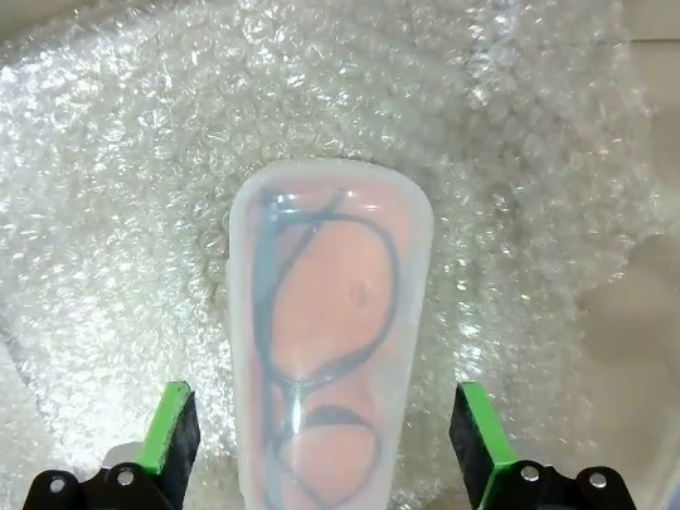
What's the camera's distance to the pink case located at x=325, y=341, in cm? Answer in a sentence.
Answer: Seen from the camera, the pink case located at x=325, y=341 lies at a depth of 14 centimetres.
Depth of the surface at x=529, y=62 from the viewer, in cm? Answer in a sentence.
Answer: The depth of the surface at x=529, y=62 is 11 centimetres.
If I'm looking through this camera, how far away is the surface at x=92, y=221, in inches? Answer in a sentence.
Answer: The range from the camera to the surface at x=92, y=221 is 6 inches.
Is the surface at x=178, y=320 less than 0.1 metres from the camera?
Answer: no
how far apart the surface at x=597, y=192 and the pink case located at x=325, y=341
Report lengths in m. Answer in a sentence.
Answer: Going straight from the surface at x=597, y=192 to the pink case located at x=325, y=341 covers 0.09 metres.
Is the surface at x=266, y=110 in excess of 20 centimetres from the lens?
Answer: no
